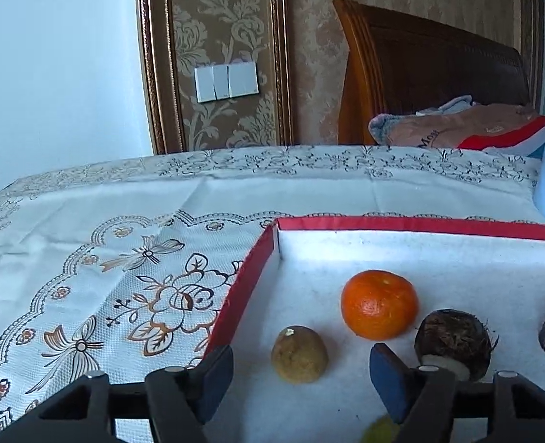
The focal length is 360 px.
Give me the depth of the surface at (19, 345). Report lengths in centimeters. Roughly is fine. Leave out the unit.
21
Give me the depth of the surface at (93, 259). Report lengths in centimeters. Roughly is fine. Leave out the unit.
31
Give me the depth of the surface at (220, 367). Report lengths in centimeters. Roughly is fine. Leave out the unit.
12
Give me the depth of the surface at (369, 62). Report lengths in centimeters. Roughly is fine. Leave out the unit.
106
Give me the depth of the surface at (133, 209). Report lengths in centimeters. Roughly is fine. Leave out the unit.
40
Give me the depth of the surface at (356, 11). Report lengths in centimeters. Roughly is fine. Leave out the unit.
103
